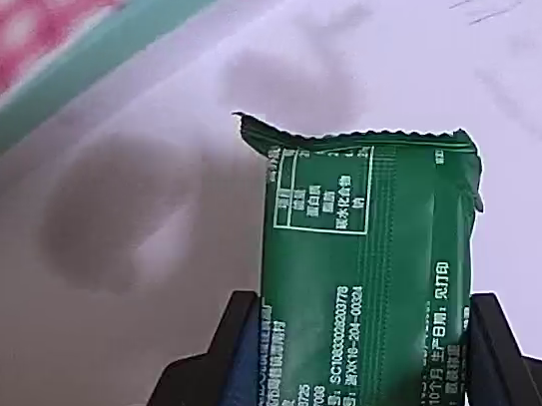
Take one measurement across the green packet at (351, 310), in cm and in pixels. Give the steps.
True span ≈ 3.8 cm
Opposite edges: (263, 307), (467, 315)
Span in the image = √((467 − 263)² + (315 − 307)²) = 204 px
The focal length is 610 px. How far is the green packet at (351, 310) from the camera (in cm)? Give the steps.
Distance = focal length × true span ÷ span in the image = 610 × 3.8 ÷ 204 = 11.4 cm
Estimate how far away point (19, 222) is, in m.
0.180
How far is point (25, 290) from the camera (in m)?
0.172
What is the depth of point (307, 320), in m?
0.111
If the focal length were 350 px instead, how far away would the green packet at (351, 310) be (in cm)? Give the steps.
Distance = focal length × true span ÷ span in the image = 350 × 3.8 ÷ 204 = 6.5 cm
